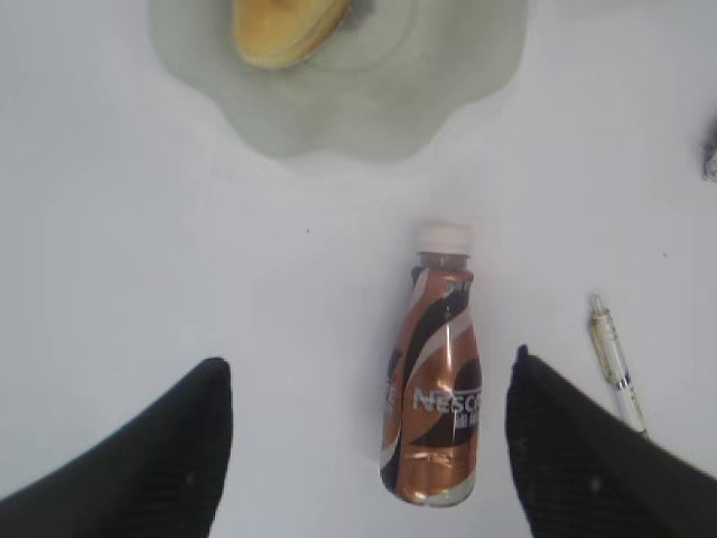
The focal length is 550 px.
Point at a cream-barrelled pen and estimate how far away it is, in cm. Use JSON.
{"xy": [617, 363], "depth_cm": 35.9}
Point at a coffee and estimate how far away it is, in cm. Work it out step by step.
Pixel: (437, 382)
Opposite edges: (425, 506), (443, 225)
Size in the image = sqrt((443 - 425)^2 + (506 - 225)^2) = 282 px
True size ≈ 15.9 cm
Distance from the camera = focal length * true size / size in the image = 550 * 15.9 / 282 = 31.0 cm
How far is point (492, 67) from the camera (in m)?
0.355
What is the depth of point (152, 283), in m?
0.358
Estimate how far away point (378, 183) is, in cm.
35.7
